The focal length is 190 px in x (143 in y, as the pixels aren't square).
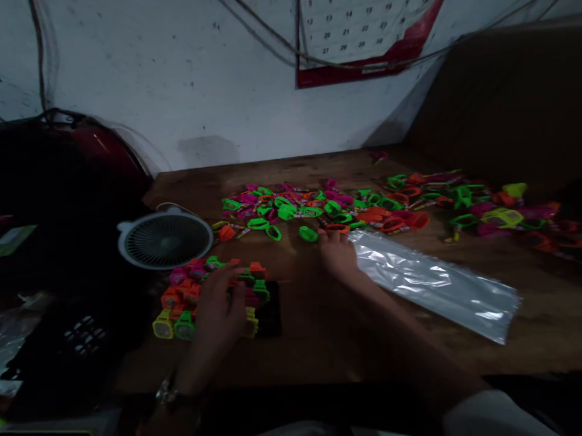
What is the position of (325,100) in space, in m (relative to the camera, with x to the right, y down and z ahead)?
(0.116, -0.554, 0.722)

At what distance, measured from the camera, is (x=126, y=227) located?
1.057ft

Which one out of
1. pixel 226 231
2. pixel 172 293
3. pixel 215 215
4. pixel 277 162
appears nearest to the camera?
pixel 172 293

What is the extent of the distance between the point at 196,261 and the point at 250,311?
156mm

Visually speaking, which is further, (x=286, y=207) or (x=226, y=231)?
(x=286, y=207)

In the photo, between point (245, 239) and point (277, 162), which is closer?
point (245, 239)

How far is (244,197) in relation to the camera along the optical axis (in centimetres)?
60.1

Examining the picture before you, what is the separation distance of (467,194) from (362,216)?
28.2 centimetres

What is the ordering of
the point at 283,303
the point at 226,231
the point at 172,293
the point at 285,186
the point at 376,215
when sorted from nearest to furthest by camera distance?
the point at 172,293, the point at 283,303, the point at 226,231, the point at 376,215, the point at 285,186

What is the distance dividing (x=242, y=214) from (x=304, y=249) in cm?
23.1

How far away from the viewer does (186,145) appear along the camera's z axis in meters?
0.735

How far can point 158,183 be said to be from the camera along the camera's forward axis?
0.765 metres

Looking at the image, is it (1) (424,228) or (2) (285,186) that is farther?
(2) (285,186)

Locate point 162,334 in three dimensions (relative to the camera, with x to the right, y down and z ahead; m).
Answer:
(-0.194, 0.234, 0.257)

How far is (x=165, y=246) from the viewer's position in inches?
15.17

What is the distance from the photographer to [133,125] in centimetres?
62.9

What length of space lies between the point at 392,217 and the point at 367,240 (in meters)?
0.114

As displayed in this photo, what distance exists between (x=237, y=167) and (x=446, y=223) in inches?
29.47

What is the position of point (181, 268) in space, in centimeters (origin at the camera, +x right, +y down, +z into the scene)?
(-20.2, 12.4, 32.1)

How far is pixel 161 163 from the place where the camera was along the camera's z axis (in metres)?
0.780

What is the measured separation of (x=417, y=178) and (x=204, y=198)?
708 millimetres

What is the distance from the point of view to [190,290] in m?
0.289

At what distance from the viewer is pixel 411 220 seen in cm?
52.8
